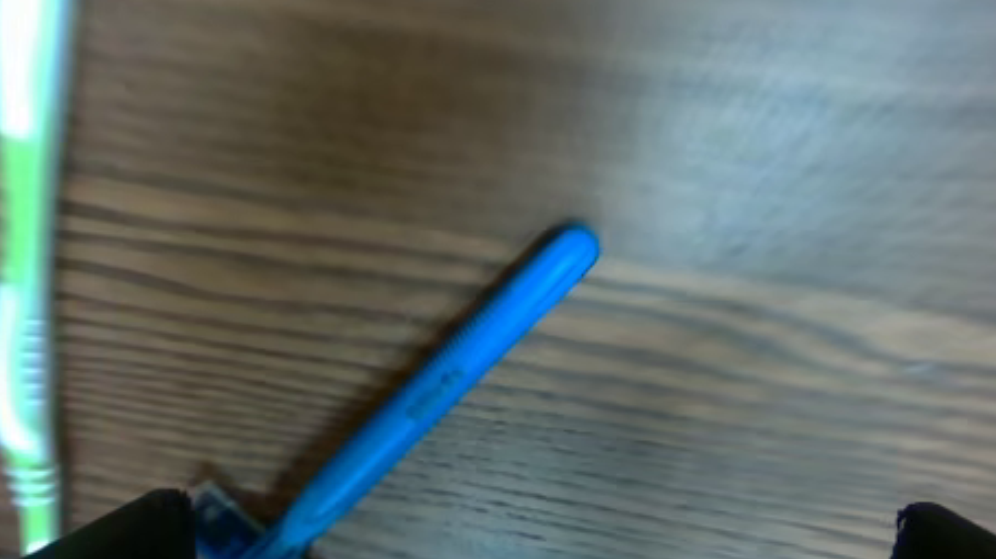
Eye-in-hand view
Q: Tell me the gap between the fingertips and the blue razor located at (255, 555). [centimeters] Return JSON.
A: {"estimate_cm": 9.2}
